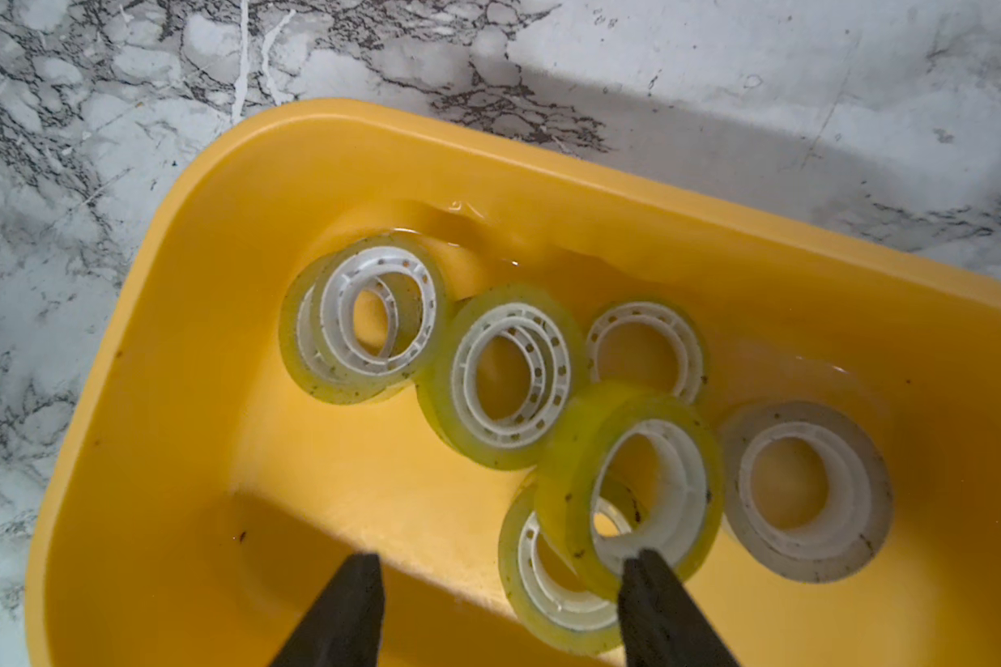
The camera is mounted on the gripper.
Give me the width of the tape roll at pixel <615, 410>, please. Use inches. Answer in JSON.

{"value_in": 2.2}

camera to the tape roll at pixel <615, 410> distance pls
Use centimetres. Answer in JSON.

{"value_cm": 14.6}

